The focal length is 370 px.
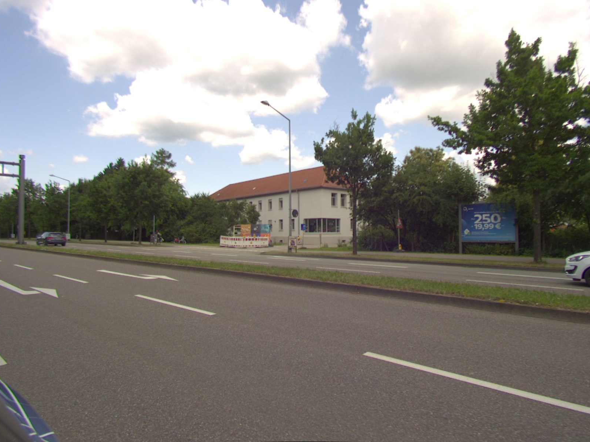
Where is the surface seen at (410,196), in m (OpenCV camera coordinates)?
(8.59, -1.75, 27.00)

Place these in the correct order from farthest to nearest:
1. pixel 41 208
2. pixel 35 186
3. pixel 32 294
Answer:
pixel 35 186 → pixel 41 208 → pixel 32 294

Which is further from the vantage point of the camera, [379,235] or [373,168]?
[379,235]

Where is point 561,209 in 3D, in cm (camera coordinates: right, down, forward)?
(1568, -65, 2108)

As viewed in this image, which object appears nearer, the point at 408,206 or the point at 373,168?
the point at 373,168

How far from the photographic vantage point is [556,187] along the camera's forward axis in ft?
53.6

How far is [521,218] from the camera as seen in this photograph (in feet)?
75.7

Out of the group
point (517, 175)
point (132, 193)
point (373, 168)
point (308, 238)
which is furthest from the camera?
point (308, 238)

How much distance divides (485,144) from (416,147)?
1399cm

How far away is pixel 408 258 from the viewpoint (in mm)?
19863

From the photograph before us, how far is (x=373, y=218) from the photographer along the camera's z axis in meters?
31.4

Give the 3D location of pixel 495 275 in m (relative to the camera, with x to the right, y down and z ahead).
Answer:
(6.75, 1.79, 12.16)

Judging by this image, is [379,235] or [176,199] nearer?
[379,235]

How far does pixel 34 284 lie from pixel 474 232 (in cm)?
2509

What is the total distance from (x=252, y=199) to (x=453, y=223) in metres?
45.5

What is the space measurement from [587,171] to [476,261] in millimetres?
6004

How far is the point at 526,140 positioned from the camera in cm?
1562

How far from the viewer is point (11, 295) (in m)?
8.40

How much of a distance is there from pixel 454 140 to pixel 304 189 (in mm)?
39902

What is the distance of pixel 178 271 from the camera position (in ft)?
40.6

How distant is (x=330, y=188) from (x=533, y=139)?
38.9 m

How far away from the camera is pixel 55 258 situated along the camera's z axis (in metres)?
20.0

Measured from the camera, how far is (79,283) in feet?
33.2
